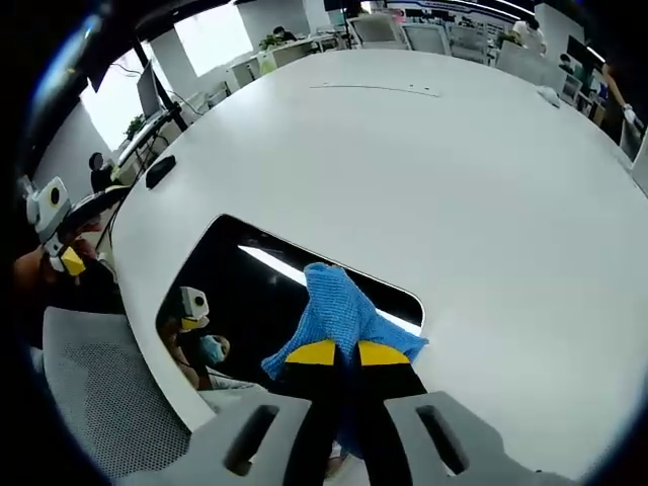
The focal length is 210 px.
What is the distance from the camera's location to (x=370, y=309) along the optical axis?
11.5cm

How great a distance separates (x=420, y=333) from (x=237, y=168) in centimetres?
29.3

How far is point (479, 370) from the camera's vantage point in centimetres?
9.9

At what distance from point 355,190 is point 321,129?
0.464 feet

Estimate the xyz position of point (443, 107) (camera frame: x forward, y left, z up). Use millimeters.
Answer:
(256, -176, 221)

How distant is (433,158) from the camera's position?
19.8cm

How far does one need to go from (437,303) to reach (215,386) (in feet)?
0.60

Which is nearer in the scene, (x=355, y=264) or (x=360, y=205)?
(x=355, y=264)

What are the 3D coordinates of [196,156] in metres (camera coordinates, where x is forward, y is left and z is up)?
(0.349, 0.285, 0.185)

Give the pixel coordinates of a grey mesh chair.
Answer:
(91, 405)

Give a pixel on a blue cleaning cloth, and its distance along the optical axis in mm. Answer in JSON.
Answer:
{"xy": [339, 314], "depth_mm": 104}

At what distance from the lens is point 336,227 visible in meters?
0.18

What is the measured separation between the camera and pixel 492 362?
98mm

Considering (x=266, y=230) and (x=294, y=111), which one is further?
(x=294, y=111)

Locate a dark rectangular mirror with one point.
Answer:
[253,299]

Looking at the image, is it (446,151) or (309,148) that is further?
(309,148)

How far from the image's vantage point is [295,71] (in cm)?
56.4

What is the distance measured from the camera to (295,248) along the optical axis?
17.2 centimetres

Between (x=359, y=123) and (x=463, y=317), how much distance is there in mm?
264

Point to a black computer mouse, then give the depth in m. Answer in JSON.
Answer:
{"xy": [159, 170], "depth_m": 0.353}

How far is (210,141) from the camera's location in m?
0.37
